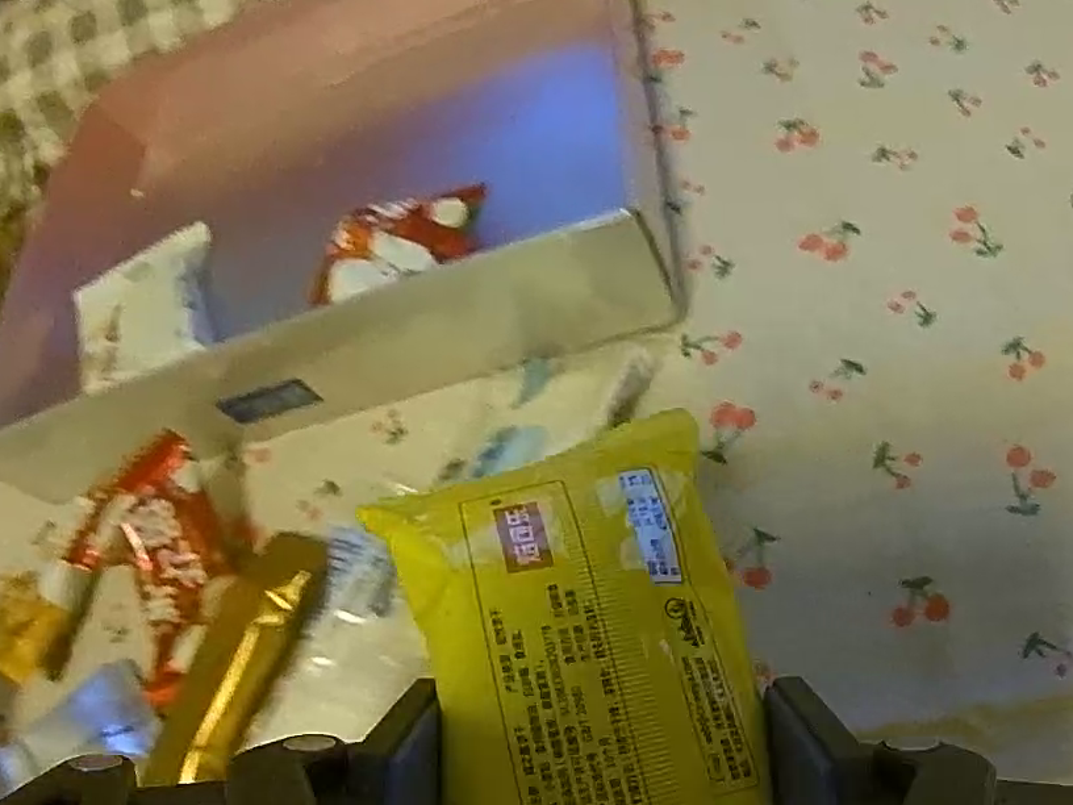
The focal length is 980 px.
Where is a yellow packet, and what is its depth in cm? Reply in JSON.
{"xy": [604, 758], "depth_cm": 12.5}
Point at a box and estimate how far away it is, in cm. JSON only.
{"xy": [472, 50], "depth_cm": 37.4}
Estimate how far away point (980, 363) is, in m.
0.24
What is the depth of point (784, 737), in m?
0.12
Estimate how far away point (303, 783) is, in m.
0.09
